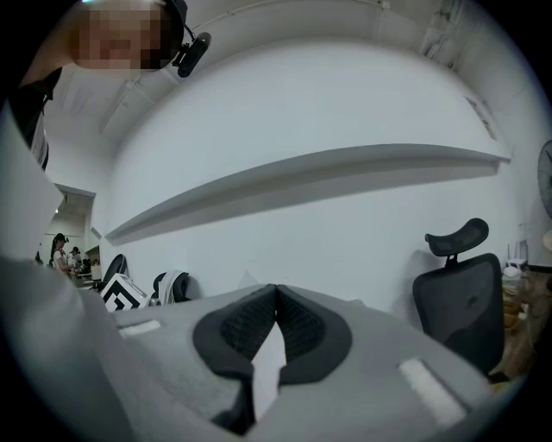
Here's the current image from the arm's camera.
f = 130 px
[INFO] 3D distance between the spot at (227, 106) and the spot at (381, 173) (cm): 97.8
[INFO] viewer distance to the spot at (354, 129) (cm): 45.6
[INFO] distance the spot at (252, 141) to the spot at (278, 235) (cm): 46.7
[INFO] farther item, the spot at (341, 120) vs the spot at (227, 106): spot at (227, 106)
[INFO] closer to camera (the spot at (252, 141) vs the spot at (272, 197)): spot at (252, 141)
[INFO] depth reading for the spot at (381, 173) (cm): 57.0
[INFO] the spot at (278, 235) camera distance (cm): 64.3
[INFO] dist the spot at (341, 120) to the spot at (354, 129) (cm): 7.8
